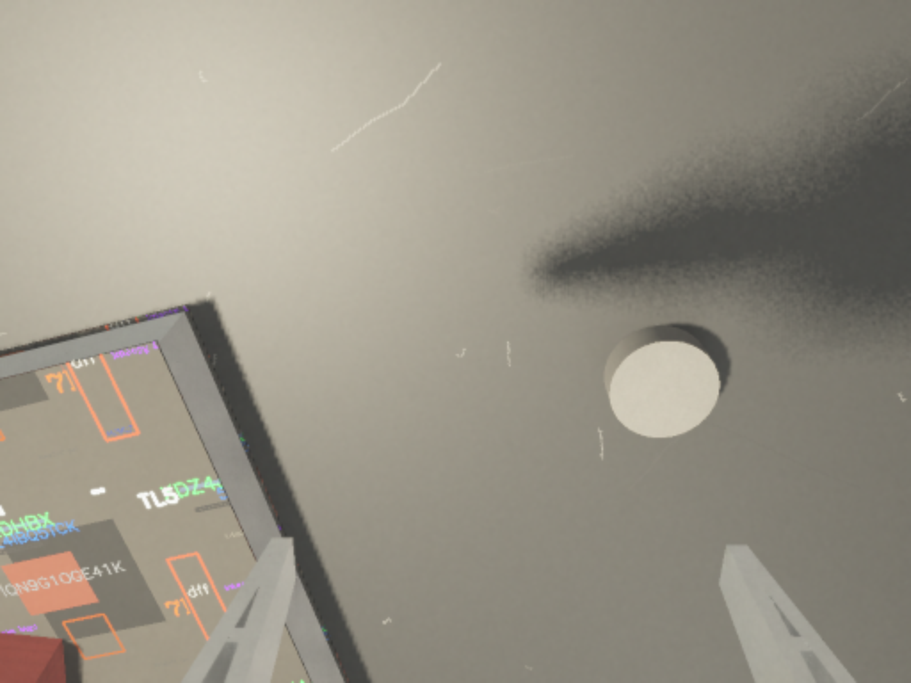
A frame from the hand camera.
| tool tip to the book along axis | 96 mm |
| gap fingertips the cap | 126 mm |
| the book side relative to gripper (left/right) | left |
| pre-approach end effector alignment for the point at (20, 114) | left: 139 mm, then up: 60 mm |
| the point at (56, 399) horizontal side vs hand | left |
